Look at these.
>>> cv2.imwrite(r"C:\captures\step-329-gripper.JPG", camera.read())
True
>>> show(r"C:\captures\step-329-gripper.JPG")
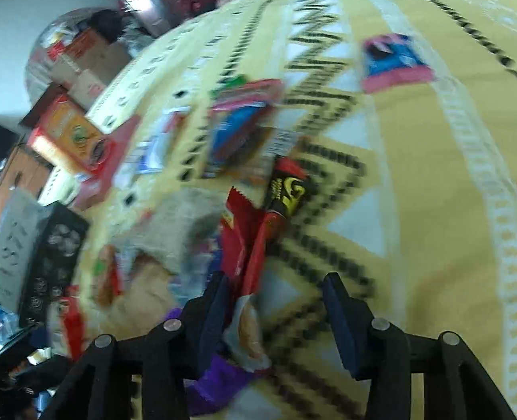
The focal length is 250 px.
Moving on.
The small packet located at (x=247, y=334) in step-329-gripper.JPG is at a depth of 109 millimeters.
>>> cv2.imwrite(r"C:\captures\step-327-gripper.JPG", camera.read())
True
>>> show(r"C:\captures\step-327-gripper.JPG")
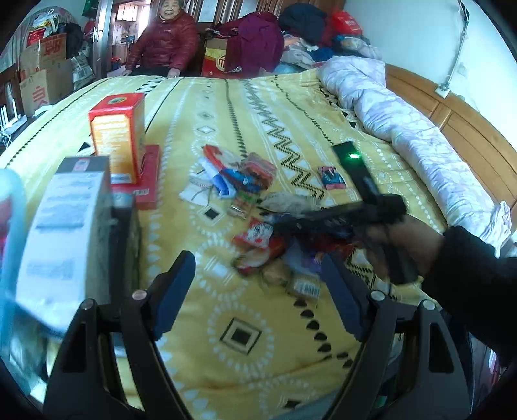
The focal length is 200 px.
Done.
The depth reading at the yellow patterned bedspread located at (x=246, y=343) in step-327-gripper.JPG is 188 millimeters.
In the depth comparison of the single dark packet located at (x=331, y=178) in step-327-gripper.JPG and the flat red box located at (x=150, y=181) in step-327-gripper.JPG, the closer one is the flat red box.
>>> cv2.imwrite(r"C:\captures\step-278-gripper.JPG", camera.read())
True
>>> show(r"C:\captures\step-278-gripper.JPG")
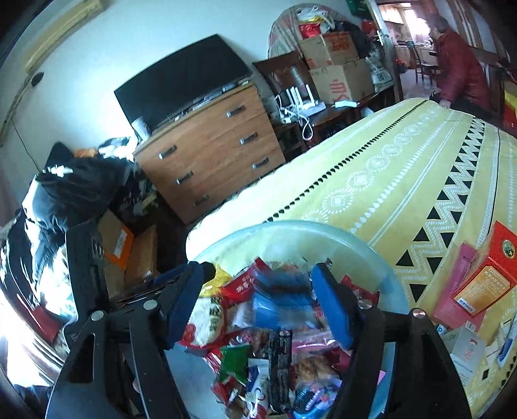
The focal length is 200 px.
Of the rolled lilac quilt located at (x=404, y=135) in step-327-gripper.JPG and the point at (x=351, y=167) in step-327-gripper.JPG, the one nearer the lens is the point at (x=351, y=167) in step-327-gripper.JPG.
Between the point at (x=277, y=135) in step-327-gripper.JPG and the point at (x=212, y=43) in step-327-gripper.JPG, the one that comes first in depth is the point at (x=277, y=135) in step-327-gripper.JPG.
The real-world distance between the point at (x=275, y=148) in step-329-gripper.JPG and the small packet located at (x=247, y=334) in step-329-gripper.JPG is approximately 125 millimeters.
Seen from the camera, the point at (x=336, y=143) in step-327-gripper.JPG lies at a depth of 649 millimeters.
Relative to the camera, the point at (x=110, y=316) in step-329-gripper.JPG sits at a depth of 187 millimeters.
